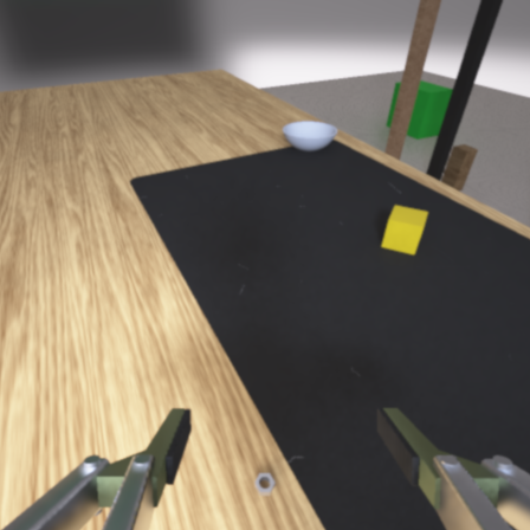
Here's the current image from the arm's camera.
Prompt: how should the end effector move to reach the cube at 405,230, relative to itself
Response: Right: 13.1 centimetres; up: 8.0 centimetres; forward: 21.8 centimetres

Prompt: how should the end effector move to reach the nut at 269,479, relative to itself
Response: Left: 0.4 centimetres; down: 5.9 centimetres; forward: 4.8 centimetres

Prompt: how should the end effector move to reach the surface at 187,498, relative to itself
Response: Left: 4.8 centimetres; down: 6.8 centimetres; forward: 4.2 centimetres

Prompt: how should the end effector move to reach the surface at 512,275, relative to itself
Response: Right: 22.3 centimetres; up: 3.9 centimetres; forward: 20.1 centimetres

